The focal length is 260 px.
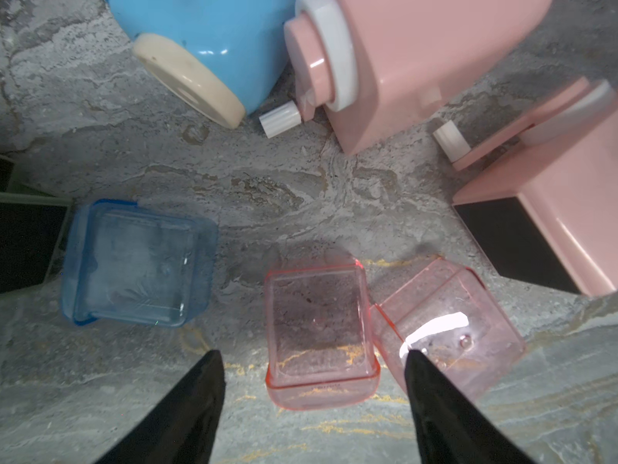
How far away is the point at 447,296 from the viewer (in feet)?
0.400

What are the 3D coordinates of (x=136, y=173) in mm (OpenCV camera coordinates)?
(-96, -31, 146)

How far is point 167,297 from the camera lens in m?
0.123

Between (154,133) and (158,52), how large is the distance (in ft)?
0.200

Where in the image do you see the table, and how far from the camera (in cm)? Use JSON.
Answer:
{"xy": [311, 192], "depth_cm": 14.6}

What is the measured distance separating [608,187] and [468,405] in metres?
0.094

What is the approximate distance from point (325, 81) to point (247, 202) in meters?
0.082

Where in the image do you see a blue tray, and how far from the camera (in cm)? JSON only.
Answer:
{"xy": [134, 261], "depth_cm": 12.2}

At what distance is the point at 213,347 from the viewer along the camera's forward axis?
0.148 meters

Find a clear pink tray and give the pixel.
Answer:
(319,321)

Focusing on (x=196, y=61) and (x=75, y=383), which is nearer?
(x=196, y=61)

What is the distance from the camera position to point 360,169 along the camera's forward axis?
146 mm

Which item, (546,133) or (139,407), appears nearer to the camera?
(546,133)

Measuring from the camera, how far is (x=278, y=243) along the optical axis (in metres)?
0.147

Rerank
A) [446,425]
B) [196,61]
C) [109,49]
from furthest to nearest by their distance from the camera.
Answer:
[109,49], [196,61], [446,425]

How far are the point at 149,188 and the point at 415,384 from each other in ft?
0.509

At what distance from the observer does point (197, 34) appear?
0.301ft

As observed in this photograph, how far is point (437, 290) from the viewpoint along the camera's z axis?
12.3cm

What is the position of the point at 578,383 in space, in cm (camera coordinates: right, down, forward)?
(15.6, 8.2, 15.0)

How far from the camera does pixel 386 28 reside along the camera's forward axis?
6.8 cm

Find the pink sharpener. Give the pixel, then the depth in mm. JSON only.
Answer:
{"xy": [576, 192], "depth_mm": 93}
